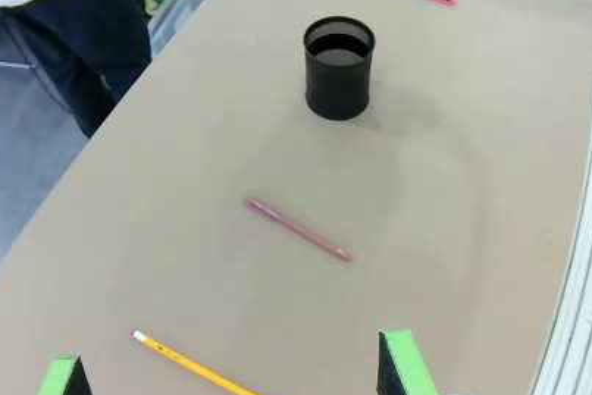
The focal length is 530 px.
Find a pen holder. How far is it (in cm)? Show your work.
Pixel: (338, 43)
Endpoints: (339, 16), (339, 119)
Size in pixels = 119 − 16 = 103 px
Actual size ≈ 12.7 cm
Distance = focal length × actual size / size in pixels = 530 × 12.7 / 103 = 65.3 cm
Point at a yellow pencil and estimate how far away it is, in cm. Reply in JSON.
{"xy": [140, 336], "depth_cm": 54.9}
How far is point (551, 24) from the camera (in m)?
0.682
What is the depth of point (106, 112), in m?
1.678
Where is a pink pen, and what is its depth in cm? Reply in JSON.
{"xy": [263, 209], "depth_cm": 60.3}
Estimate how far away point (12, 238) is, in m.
1.783
